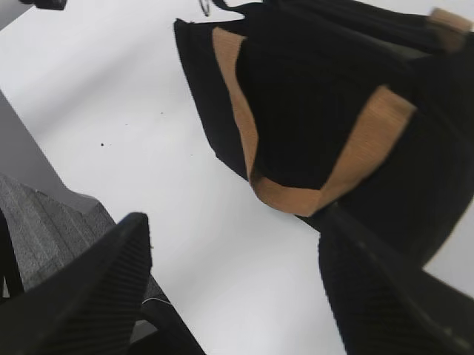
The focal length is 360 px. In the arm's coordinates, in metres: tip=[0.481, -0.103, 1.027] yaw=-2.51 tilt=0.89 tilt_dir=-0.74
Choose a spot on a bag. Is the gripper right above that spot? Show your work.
Bag: pixel (311, 111)
Going straight down, the gripper lands at: (297, 301)
Offset right in the image ≈ 0.033 m
Offset up in the image ≈ 0.126 m
Image right, in the arm's axes = (cos(yaw), sin(yaw)) = (cos(-2.51), sin(-2.51)) = (-0.807, -0.590)
Image up, in the arm's axes = (-sin(yaw), cos(yaw)) = (0.590, -0.807)
Move = offset right × image right + offset up × image up = 0.033 × (-0.807, -0.590) + 0.126 × (0.590, -0.807) = (0.048, -0.121) m
New position = tip + move = (0.481, -0.103) + (0.048, -0.121) = (0.529, -0.224) m
Distance to move = √(0.048² + (-0.121)²) = 0.130 m
Lined up (within 0.02 m)? 0.130 ≥ 0.02, so no
